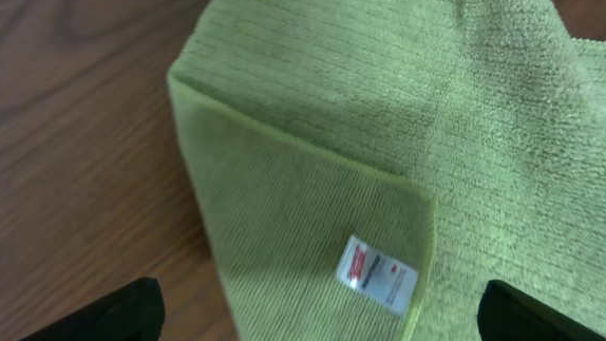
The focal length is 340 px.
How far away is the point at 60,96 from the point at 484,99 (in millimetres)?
245

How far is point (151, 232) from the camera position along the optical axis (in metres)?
0.186

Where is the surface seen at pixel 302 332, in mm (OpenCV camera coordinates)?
(0, 77, 163)

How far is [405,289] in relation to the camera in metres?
0.158

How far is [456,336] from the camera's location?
0.155 meters

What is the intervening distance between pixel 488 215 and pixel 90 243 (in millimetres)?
209

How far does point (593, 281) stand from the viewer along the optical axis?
15.3cm

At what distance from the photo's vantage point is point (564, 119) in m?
0.160

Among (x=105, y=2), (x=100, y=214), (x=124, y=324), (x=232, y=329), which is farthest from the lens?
(x=105, y=2)

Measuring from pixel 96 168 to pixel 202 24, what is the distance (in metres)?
0.104

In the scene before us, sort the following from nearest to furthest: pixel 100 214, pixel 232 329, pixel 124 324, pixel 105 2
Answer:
pixel 124 324 < pixel 232 329 < pixel 100 214 < pixel 105 2

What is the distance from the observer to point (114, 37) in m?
0.216

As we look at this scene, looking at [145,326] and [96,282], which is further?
[96,282]

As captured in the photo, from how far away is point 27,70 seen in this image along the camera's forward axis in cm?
21.8

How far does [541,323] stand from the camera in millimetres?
67

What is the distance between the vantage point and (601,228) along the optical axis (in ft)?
0.514

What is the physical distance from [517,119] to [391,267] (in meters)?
0.100

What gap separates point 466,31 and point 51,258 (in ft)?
0.842

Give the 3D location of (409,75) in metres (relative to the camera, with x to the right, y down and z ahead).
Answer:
(0.059, -0.053, 0.188)

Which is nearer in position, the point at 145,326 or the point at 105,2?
the point at 145,326

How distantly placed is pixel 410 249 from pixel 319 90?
3.85 inches

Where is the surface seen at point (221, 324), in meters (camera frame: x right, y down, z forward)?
(-0.041, 0.077, 0.171)

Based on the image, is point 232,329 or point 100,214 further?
point 100,214
